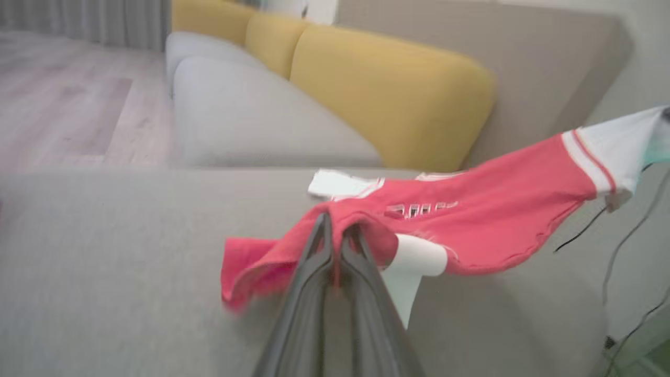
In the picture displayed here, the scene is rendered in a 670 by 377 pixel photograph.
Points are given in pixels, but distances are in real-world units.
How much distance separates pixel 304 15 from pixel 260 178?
2.22 m

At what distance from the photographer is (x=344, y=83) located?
3.609 ft

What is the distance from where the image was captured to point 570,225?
89.0cm

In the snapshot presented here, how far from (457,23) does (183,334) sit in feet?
4.06

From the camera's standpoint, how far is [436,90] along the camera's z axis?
2.466 feet

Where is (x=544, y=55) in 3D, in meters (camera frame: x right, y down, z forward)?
(0.619, -0.430, 0.728)

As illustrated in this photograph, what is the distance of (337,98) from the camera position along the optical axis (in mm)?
1140

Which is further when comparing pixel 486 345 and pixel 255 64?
pixel 255 64

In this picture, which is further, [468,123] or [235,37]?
[235,37]

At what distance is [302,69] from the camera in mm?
1436

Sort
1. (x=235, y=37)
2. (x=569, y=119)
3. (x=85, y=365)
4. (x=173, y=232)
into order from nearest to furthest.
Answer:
(x=85, y=365), (x=173, y=232), (x=569, y=119), (x=235, y=37)

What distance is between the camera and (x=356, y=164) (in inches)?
30.28

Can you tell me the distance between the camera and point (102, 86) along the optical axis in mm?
1544

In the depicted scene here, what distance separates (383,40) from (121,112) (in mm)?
1378

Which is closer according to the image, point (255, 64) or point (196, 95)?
point (196, 95)

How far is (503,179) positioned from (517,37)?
0.82 m

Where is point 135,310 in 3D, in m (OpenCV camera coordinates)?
(-0.159, 0.088, 0.198)

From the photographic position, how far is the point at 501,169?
0.885ft

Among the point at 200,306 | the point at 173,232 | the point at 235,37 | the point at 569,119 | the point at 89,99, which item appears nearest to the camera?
the point at 200,306

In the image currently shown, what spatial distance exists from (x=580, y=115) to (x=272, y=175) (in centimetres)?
95.9

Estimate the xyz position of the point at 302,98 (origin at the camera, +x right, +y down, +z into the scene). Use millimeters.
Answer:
(-142, -446, 1111)

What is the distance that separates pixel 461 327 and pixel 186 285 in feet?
0.97

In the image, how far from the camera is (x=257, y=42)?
2.05 metres
